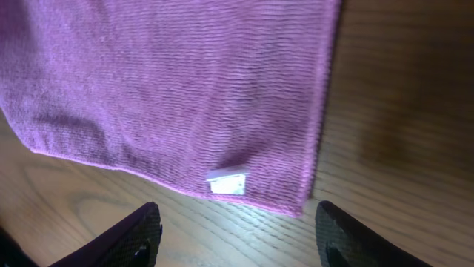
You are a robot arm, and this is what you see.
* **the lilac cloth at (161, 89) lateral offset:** left 4.6 cm
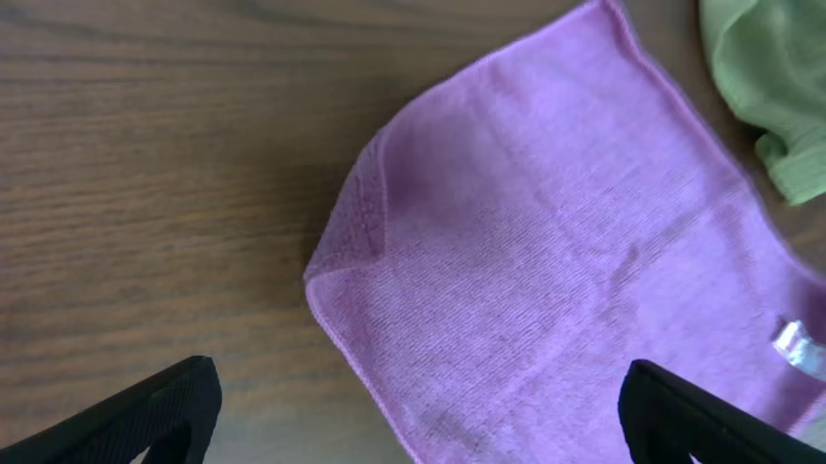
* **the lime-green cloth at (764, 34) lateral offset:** right 27.6 cm
